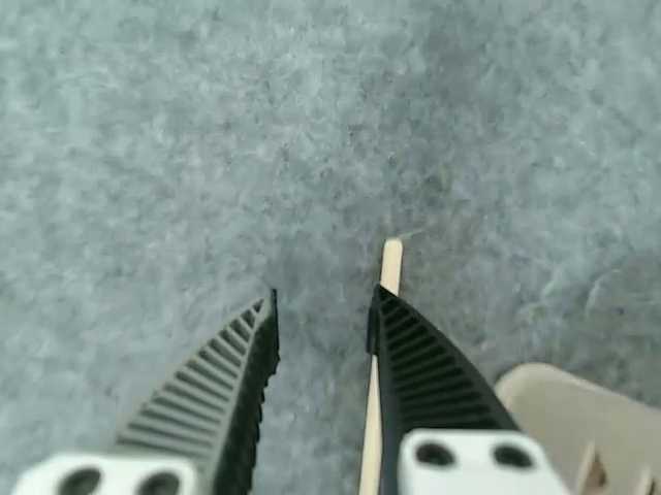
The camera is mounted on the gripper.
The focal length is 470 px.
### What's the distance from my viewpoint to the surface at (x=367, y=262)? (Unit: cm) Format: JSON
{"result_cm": 15.8}

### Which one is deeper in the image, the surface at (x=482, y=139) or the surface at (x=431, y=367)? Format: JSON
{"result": "surface at (x=482, y=139)"}

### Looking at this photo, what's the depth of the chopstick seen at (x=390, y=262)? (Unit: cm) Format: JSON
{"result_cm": 15.6}

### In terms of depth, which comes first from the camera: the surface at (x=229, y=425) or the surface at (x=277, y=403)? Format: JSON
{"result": "surface at (x=229, y=425)"}

